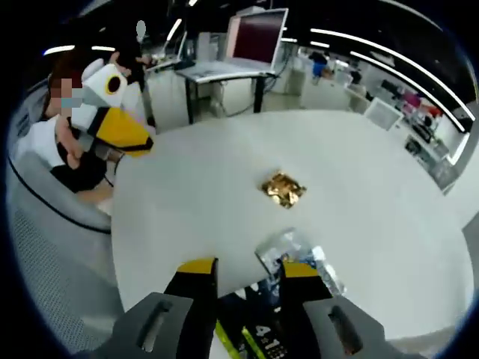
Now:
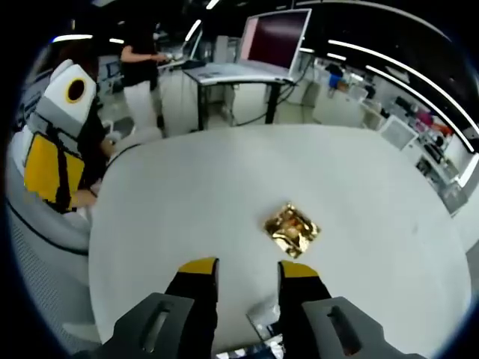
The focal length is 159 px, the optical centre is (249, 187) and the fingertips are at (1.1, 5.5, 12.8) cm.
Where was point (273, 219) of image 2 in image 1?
[267, 182]
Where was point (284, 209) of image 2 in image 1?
[275, 174]
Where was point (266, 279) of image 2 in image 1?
[267, 225]
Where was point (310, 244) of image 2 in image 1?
[299, 199]
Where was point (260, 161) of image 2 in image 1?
[253, 142]
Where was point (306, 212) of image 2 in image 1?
[293, 177]
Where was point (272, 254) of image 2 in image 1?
[269, 207]
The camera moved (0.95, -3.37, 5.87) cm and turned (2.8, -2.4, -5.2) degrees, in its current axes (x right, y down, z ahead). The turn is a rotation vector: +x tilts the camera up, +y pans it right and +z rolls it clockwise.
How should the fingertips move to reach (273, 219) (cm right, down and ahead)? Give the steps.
Same point in image 1: (267, 182)
Lens distortion: small
Without the rotation = (267, 182) rotated by (-2.8, 2.4, 5.2) degrees = (274, 192)
Shift in y = 192 - 219 = -27 px
Pixels from centre = 192 - 187 = 5 px
Depth = (focal length × move down - pixels from centre × move ahead) / shift = (159 × (-3.37) - 5 × 5.87) / (-27) = (-535.83 - 29.35) / (-27) = -565.18 / (-27) = 20.9 cm
Right of the camera ≈ 3.2 cm
Down from the camera ≈ 4.4 cm
Offset = (right, down, depth) - fingertips = (3.2, 4.4, 20.9) - (1.1, 5.5, 12.8) = (2.1, -1.1, 8.1) cm
Is that point where the fingertips would close? no
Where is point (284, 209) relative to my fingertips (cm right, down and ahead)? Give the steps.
Same point in image 1: (275, 174)
Lens distortion: small
Without the rotation = (275, 174) rotated by (-2.8, 2.4, 5.2) degrees = (283, 184)
Shift in y = 184 - 209 = -25 px
Pixels from centre = 184 - 187 = -3 px
Depth = (focal length × move down - pixels from centre × move ahead) / shift = (159 × (-3.37) - (-3) × 5.87) / (-25) = (-535.83 - (-17.61)) / (-25) = -518.22 / (-25) = 20.7 cm
Right of the camera = (x - centre x) × depth / focal length = (284 - 249) × 20.7 / 159 = 4.6 cm
Down from the camera = (y - centre y) × depth / focal length = (209 - 187) × 20.7 / 159 = 2.9 cm
Offset = (right, down, depth) - fingertips = (4.6, 2.9, 20.7) - (1.1, 5.5, 12.8) = (3.5, -2.6, 7.9) cm
Is that point where the fingertips would close? no
